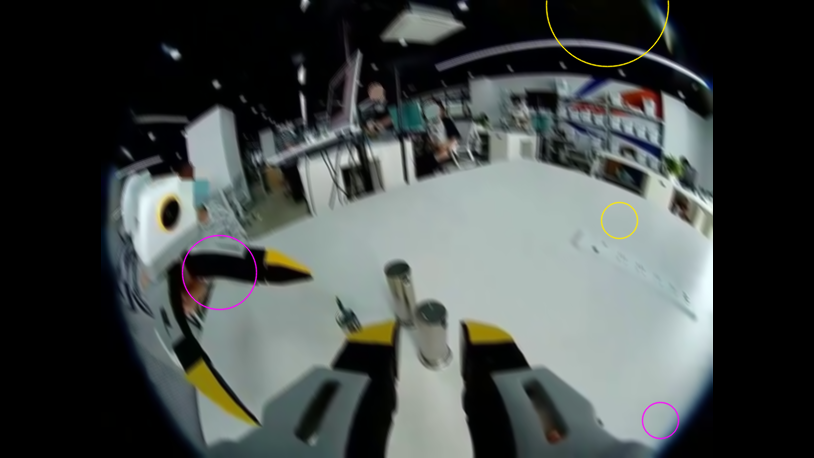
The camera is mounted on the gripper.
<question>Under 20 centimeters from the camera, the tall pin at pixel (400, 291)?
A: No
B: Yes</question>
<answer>B</answer>
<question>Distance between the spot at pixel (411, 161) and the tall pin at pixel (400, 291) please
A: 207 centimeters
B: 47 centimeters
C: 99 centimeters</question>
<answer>A</answer>
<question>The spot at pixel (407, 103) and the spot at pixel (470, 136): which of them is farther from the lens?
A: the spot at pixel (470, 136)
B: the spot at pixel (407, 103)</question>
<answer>A</answer>
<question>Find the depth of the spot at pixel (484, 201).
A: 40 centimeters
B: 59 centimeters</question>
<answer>A</answer>
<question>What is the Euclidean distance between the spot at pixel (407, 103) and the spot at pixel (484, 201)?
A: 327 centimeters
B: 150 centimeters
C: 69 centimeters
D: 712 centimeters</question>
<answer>B</answer>
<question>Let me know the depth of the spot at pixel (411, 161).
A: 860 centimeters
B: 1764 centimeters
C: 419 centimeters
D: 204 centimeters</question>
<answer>D</answer>
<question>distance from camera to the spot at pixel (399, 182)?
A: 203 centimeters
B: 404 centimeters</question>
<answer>A</answer>
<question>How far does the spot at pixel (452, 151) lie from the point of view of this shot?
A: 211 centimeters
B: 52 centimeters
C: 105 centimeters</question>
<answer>A</answer>
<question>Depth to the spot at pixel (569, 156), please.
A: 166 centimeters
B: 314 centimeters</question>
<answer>B</answer>
